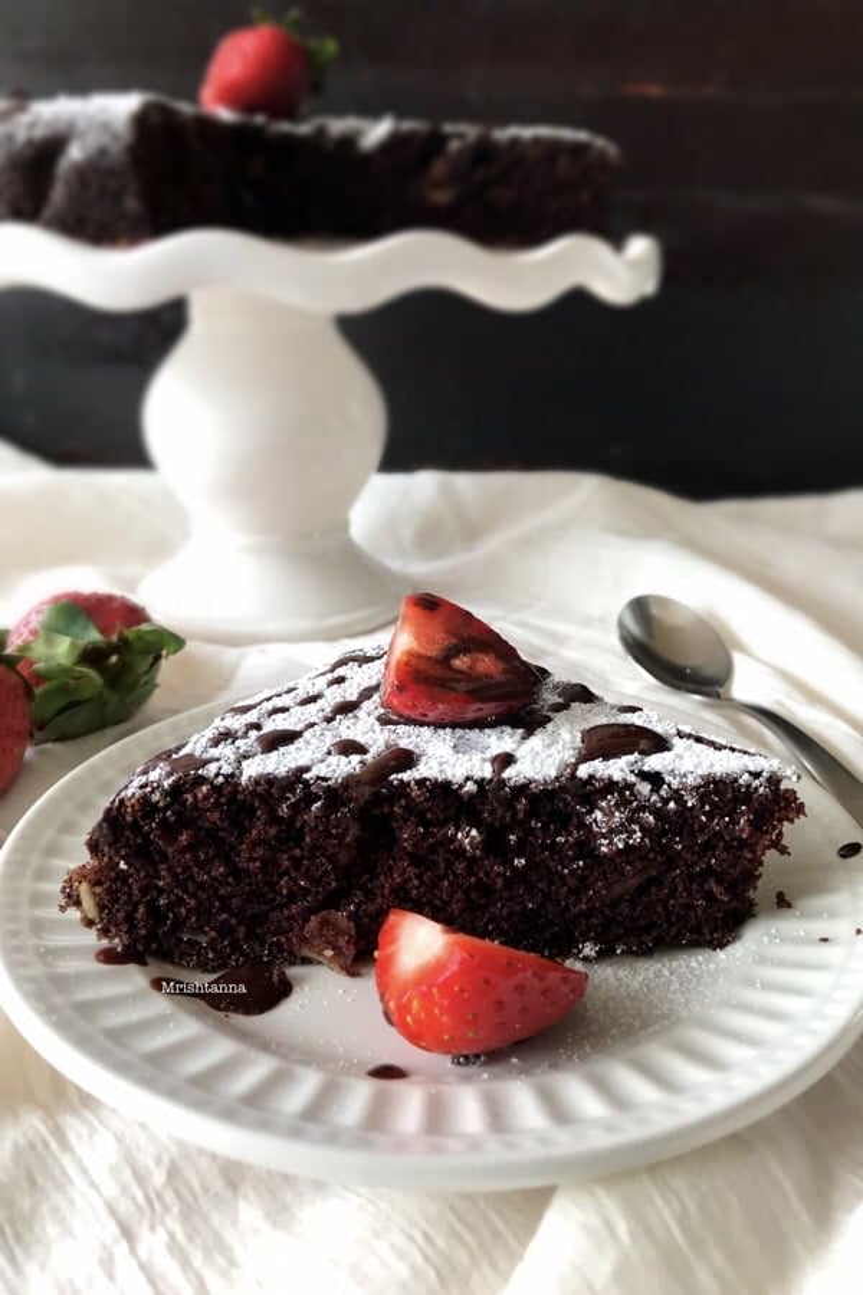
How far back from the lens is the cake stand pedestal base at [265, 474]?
roughly 52.3 cm

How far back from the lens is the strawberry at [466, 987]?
roughly 32.6 cm

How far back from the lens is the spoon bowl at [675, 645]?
roughly 47.5 cm

